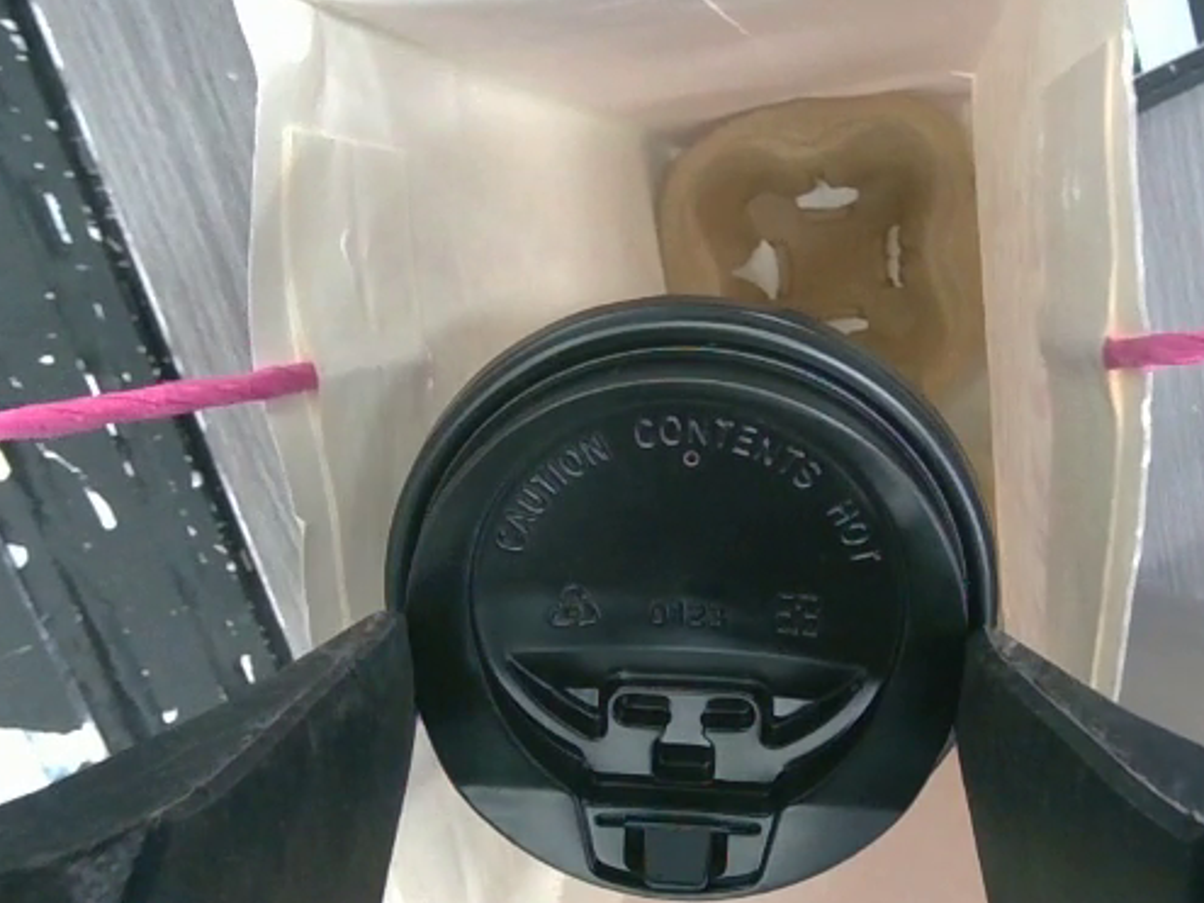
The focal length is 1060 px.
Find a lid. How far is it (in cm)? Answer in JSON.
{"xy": [694, 585], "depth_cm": 13.8}
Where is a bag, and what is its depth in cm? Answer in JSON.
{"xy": [494, 57], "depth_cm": 18.7}
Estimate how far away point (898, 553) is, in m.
0.14
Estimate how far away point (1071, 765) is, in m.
0.10
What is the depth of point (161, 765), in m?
0.09
